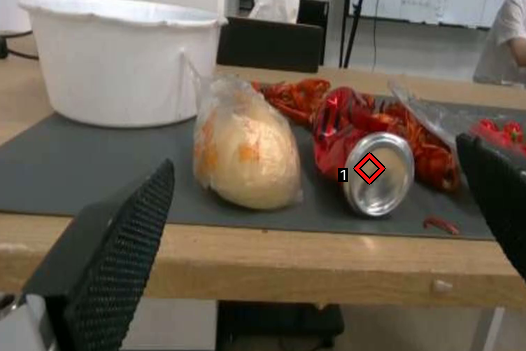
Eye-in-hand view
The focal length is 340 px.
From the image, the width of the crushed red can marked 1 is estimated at 5.4cm.
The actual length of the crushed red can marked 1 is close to 11.3cm.
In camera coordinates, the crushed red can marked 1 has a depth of 24.2cm.
